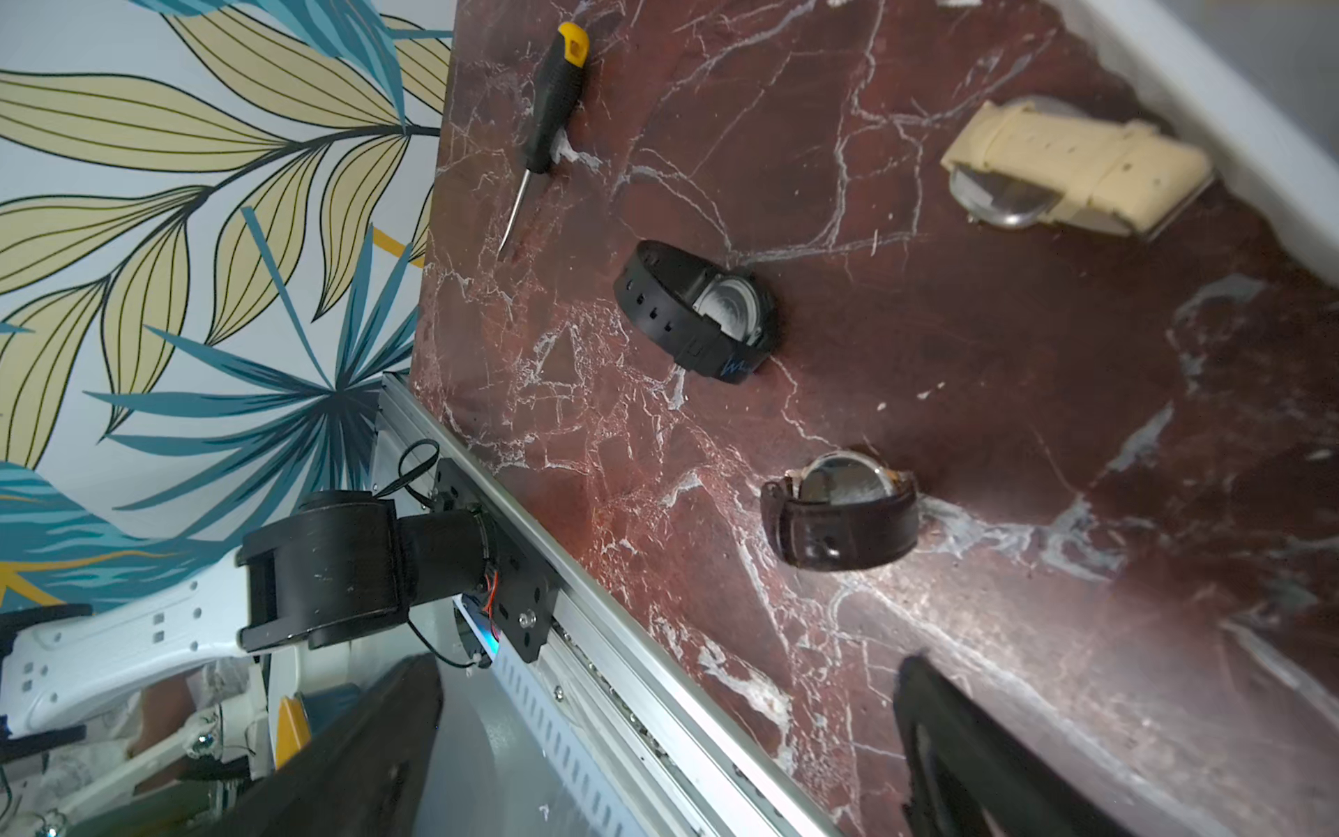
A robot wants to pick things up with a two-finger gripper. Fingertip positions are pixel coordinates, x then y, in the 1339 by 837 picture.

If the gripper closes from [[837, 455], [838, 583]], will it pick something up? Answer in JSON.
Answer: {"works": true}

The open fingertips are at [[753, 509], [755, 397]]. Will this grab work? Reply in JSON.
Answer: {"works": false, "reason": "slips"}

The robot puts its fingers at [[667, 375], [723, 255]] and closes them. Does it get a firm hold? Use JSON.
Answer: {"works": true}

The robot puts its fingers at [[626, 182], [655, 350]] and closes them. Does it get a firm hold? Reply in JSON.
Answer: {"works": false, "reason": "slips"}

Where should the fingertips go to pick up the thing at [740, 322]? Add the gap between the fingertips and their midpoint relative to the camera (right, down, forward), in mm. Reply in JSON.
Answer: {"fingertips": [[642, 360], [750, 254]], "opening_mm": 69, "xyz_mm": [15, -40, 206]}

